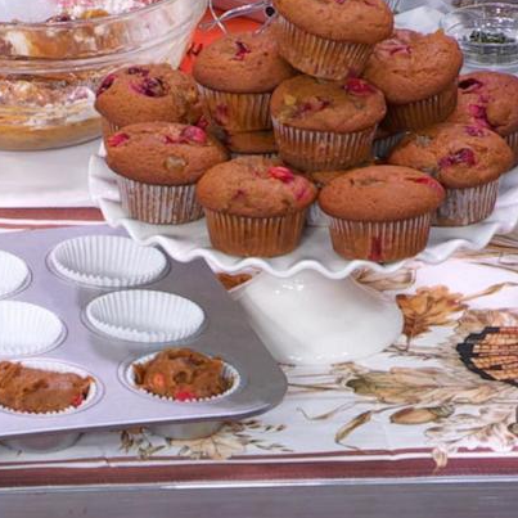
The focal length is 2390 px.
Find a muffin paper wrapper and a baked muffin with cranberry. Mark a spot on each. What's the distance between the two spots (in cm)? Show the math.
Muffin paper wrapper: at (144, 316), depth: about 144.9 cm
Baked muffin with cranberry: at (458, 167), depth: about 135.6 cm
Gap across the image: about 19.4 cm
Depth gap = 144.9 - 135.6 = 9.3 cm
Distance = sqrt(gap across the image^2 + depth gap^2) = sqrt(19.4^2 + 9.3^2) = 21.5 cm
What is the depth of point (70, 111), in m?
1.647
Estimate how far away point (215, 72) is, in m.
1.391
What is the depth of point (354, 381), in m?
1.407
